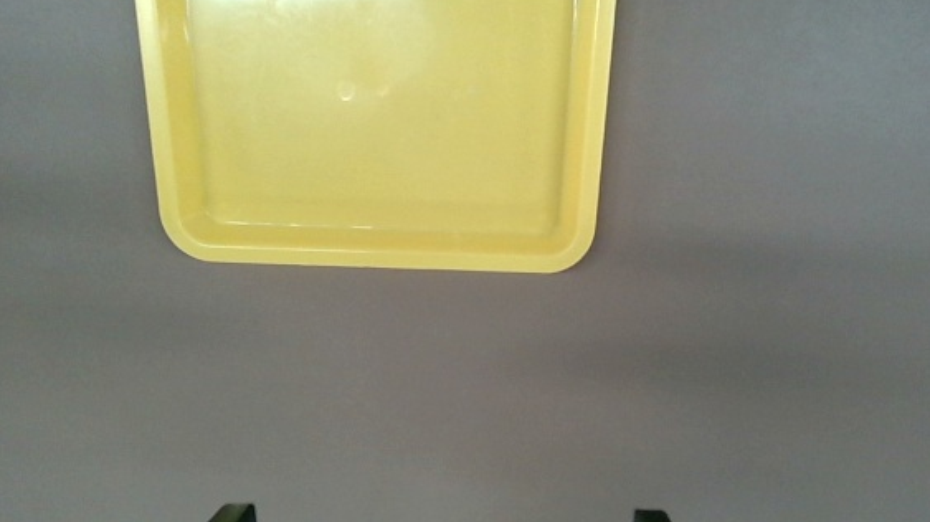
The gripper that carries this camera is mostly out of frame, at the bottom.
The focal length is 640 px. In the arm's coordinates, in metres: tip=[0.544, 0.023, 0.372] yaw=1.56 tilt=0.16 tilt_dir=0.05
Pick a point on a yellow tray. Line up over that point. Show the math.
Yellow tray: at (377, 63)
Spot straight below the gripper: (469, 236)
Offset right in the picture ≈ -0.066 m
Offset up in the picture ≈ 0.135 m
Picture right, in the arm's axes = (cos(yaw), sin(yaw)) = (cos(1.56), sin(1.56)) = (0.011, 1.000)
Picture up, in the arm's axes = (-sin(yaw), cos(yaw)) = (-1.000, 0.011)
Move = offset right × picture right + offset up × picture up = -0.066 × (0.011, 1.000) + 0.135 × (-1.000, 0.011) = (-0.136, -0.065) m
New position = tip + move = (0.544, 0.023) + (-0.136, -0.065) = (0.408, -0.042) m
Length of the move = √((-0.136)² + (-0.065)²) = 0.151 m
Lined up to begin with (within 0.02 m)? 0.151 ≥ 0.02, so no
